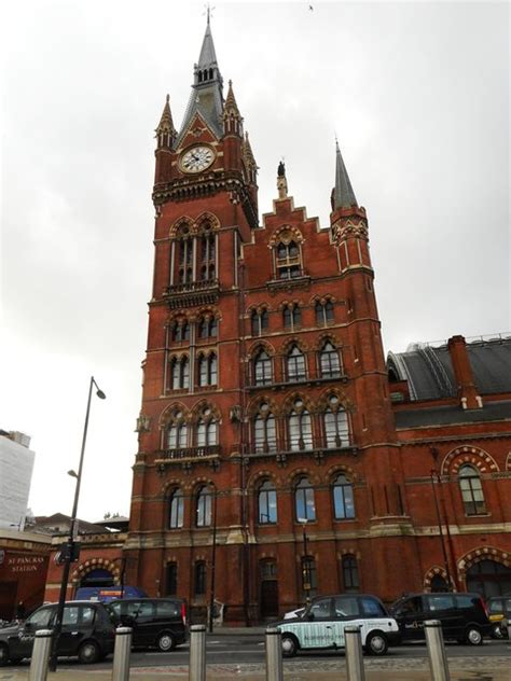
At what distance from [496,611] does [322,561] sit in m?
12.2

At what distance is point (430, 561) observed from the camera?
30.5 metres

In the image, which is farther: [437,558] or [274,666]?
[437,558]

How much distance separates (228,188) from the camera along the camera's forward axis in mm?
44406

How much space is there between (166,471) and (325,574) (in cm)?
1249

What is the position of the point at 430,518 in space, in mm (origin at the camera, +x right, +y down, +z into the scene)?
(10494, 10688, 31312)

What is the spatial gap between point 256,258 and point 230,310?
5185 mm

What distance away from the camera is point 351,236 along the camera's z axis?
129 ft

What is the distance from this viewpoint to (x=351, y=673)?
348 inches

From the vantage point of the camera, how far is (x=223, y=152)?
46.9 metres

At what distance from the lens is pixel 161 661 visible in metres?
16.3

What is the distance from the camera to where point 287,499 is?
111 feet

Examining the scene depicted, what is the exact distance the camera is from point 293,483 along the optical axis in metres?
34.3

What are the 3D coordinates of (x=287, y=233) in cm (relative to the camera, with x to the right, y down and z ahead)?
(257, -866, 4219)

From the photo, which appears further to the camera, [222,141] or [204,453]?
[222,141]

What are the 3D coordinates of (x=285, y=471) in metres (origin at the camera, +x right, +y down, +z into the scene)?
(1.96, 8.66, 34.56)

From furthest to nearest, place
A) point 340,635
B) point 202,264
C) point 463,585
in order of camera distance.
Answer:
point 202,264, point 463,585, point 340,635

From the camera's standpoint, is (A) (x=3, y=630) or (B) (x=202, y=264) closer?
(A) (x=3, y=630)

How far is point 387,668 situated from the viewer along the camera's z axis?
13.1 metres

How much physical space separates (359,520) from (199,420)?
42.2 ft

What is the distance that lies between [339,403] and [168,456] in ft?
40.6

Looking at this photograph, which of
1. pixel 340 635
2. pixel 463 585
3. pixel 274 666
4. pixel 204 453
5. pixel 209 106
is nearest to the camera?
pixel 274 666

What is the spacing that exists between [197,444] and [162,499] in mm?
4355
